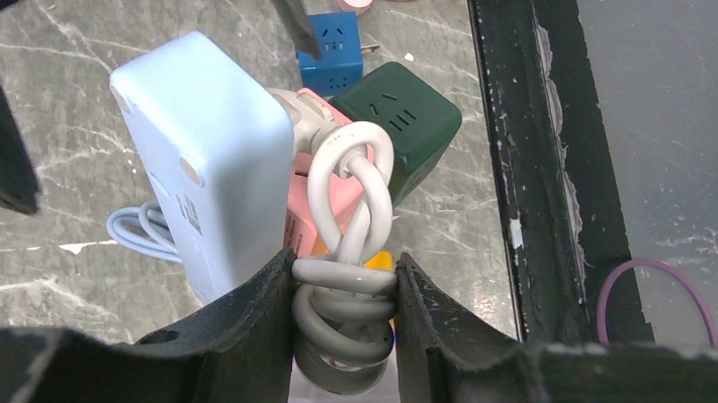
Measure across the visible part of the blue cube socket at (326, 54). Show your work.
Real size ≈ 5.9 cm
Opposite edges: (297, 59), (360, 49)
Size in the image = √((360 - 297)² + (59 - 49)²) = 64 px
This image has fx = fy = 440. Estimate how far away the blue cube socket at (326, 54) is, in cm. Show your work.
Depth = focal length · real size / size in the image = 440 · 5.9 / 64 = 40.6 cm
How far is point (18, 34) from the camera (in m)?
0.45
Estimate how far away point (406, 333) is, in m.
0.11
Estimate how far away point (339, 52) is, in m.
0.40
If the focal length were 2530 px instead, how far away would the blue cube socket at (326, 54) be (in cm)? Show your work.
Depth = focal length · real size / size in the image = 2530 · 5.9 / 64 = 233.2 cm
